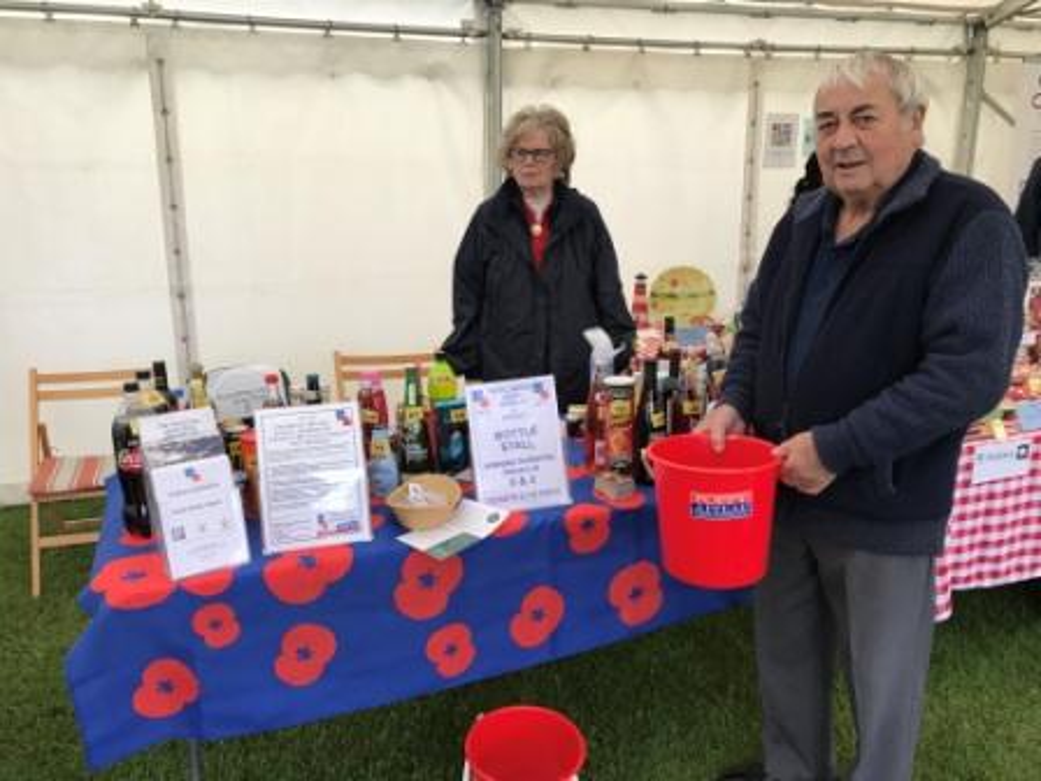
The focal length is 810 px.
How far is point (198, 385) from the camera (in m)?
1.667
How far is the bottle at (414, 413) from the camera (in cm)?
168.6
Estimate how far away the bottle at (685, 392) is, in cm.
177.3
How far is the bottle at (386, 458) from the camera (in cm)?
161.8
